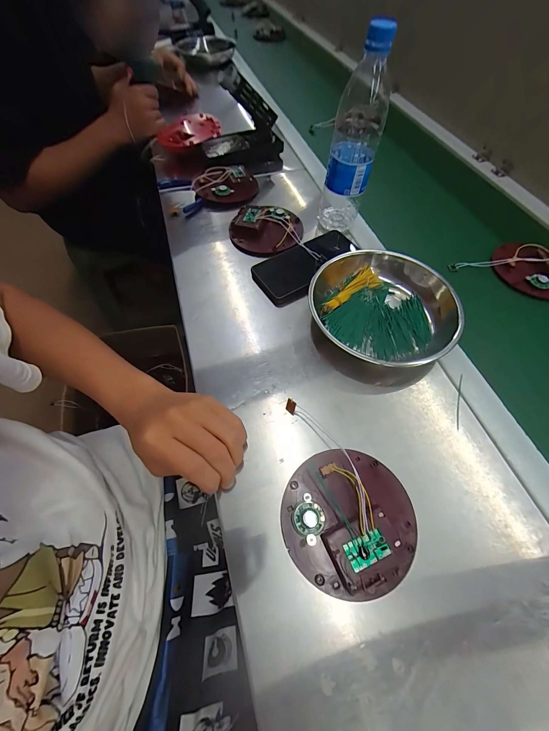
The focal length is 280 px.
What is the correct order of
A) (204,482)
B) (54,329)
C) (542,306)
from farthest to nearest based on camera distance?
(542,306)
(54,329)
(204,482)

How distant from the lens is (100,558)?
29.6 centimetres

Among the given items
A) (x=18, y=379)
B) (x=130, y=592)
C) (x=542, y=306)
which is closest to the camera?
(x=18, y=379)

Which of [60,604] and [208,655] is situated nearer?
[60,604]

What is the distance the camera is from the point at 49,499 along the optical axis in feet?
1.001

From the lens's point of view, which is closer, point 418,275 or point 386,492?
point 386,492

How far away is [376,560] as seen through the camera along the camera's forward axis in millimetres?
235

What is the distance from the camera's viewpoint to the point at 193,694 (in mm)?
305

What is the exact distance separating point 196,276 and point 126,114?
0.530m

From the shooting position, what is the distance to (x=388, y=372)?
1.247 feet

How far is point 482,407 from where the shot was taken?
326mm

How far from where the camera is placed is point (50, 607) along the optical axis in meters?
0.243

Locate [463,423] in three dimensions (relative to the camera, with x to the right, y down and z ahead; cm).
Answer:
(21.0, 6.5, 31.7)

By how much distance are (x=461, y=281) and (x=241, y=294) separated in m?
0.351

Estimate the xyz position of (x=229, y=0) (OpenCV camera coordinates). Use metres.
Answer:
(-0.213, -1.739, 1.352)

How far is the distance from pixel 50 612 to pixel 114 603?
61 mm

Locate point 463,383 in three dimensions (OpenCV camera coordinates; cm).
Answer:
(22.6, 2.1, 34.0)

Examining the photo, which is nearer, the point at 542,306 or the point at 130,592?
the point at 130,592

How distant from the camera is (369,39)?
0.301m

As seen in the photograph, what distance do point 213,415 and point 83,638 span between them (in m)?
0.242

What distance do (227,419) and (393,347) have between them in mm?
229

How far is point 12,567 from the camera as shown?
0.737 feet

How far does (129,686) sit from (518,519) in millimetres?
414
